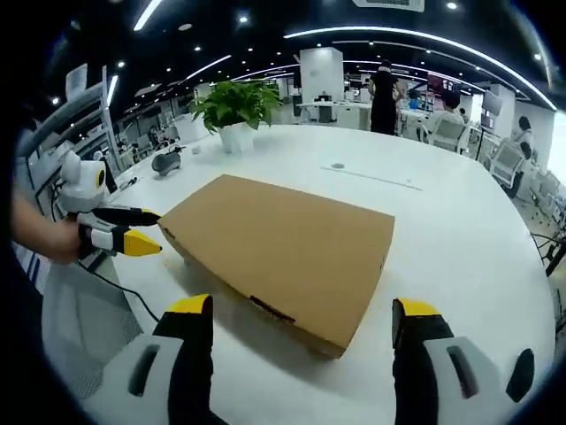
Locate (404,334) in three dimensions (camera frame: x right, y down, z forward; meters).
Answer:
(0.053, 0.058, 0.068)

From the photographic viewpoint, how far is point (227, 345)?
0.170 m

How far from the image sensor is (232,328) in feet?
0.618

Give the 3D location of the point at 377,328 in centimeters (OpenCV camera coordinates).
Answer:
(9.2, 12.9, 17.5)

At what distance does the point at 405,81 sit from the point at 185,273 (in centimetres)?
653.1

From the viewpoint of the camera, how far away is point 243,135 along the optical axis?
0.685 m

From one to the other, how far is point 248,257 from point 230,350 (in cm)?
12.2

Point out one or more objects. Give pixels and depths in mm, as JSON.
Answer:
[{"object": "potted plant", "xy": [234, 111], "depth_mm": 582}]

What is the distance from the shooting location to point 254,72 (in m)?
4.805

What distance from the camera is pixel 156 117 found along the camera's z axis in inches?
170.90

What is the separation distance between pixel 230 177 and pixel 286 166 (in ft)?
0.903

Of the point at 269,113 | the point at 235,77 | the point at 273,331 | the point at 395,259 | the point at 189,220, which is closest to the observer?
the point at 273,331

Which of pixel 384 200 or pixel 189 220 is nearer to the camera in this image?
pixel 189 220

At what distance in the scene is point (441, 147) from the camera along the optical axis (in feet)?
5.446

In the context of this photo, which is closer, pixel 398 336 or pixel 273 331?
pixel 398 336

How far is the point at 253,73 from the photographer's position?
15.918ft

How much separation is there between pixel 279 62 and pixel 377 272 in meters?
6.573

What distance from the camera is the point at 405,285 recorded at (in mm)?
213
